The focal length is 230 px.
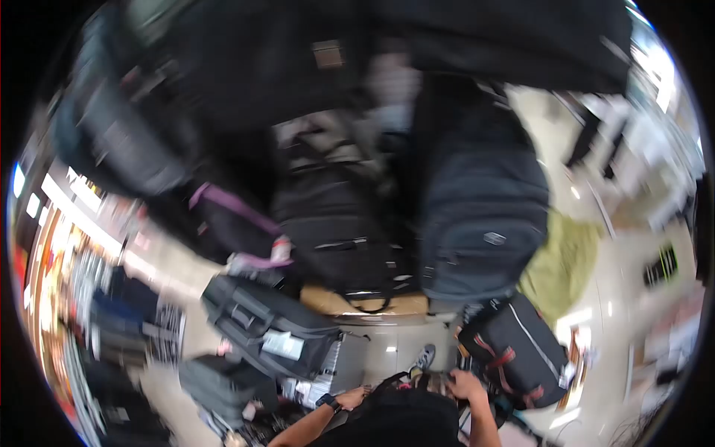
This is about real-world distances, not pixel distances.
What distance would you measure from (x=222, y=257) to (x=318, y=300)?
512mm

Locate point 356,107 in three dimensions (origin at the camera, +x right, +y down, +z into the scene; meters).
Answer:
(-0.015, -0.289, 0.497)

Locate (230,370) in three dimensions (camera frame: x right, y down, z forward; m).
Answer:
(-0.538, 0.581, 0.679)

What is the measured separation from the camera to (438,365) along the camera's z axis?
1189 mm

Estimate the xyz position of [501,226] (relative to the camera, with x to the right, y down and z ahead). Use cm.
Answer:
(24.5, -0.3, 35.3)

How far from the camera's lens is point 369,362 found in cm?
130.1

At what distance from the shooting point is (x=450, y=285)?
61.3 cm

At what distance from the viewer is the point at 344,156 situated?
0.465 metres

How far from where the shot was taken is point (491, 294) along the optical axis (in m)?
0.619

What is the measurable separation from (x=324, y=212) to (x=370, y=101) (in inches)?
11.67

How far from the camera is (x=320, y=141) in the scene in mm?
429

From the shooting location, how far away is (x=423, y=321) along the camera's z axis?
4.396 ft

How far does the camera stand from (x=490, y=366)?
59.9cm

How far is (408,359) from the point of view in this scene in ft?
4.450
